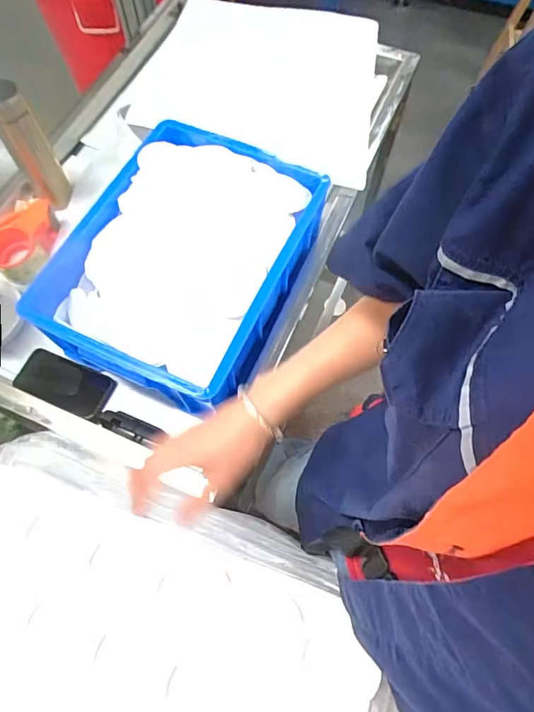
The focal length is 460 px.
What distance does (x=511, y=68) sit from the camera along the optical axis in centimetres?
19.1

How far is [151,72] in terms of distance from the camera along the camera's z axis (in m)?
1.189

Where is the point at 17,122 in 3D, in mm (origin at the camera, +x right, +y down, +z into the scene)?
(-386, -361, 711)

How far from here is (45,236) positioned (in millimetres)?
819

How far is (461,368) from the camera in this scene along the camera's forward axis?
22.4 centimetres

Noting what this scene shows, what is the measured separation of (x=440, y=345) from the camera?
222 millimetres

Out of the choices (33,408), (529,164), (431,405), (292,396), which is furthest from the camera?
(33,408)

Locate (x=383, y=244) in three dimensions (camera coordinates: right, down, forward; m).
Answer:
(0.073, -0.070, 0.289)

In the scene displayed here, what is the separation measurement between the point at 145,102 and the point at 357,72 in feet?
1.903

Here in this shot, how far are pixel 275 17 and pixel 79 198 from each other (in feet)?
2.087

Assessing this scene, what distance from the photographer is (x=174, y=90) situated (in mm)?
1272

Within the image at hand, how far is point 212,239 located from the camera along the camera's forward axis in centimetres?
73.4

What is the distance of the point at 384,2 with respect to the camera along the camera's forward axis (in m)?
2.129

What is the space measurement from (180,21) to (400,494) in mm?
1205

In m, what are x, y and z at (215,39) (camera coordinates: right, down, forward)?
(-0.128, -0.780, 1.137)

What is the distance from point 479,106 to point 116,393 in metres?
0.628

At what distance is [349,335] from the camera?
0.402m

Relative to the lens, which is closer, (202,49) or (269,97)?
(202,49)

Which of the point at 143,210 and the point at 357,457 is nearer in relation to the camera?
the point at 357,457

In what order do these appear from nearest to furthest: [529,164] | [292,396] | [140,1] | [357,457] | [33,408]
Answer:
[529,164] → [292,396] → [357,457] → [33,408] → [140,1]

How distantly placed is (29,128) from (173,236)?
11.58 inches

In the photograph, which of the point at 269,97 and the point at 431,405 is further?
the point at 269,97

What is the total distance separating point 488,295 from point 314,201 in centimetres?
51.0
